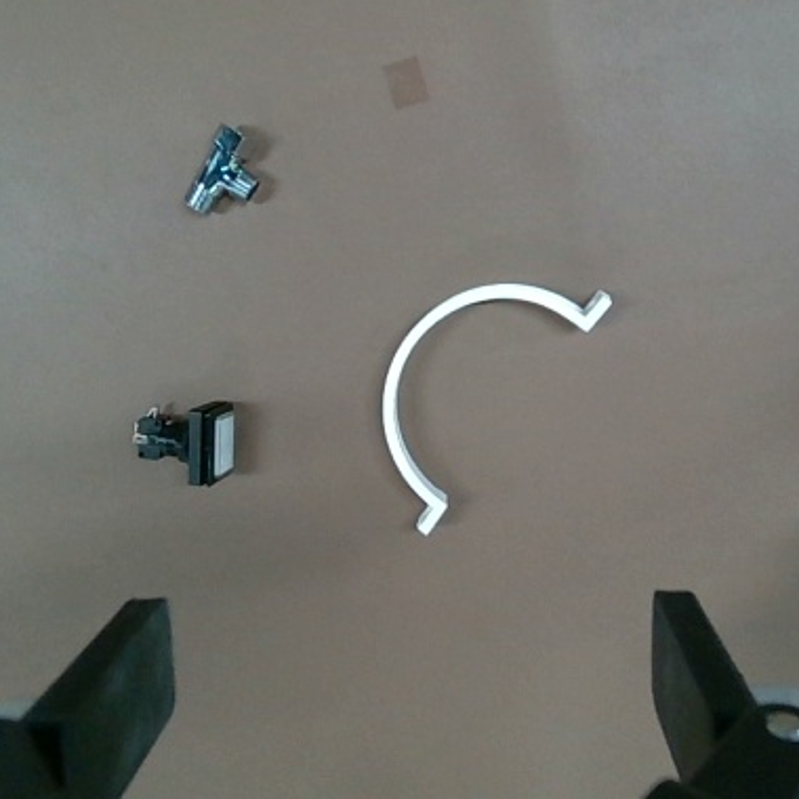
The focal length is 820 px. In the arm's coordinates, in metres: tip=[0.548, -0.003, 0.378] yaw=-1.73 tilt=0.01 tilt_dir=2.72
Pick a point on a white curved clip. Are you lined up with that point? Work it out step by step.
White curved clip: pixel (495, 293)
Where the gripper would land: (454, 338)
Error right in the picture ≈ 0.026 m
Error up in the picture ≈ 0.031 m
Picture right, in the arm's axes = (cos(yaw), sin(yaw)) = (cos(-1.73), sin(-1.73)) = (-0.159, -0.987)
Picture up, in the arm's axes = (-sin(yaw), cos(yaw)) = (0.987, -0.159)
Move = error right * picture right + error up * picture up = 0.026 * (-0.159, -0.987) + 0.031 * (0.987, -0.159) = (0.026, -0.031) m
Target = tip + move = (0.548, -0.003) + (0.026, -0.031) = (0.574, -0.034) m
Length of the move = sqrt(0.026^2 + (-0.031)^2) = 0.040 m
Lined up (within 0.02 m)? 0.040 >= 0.02, so no
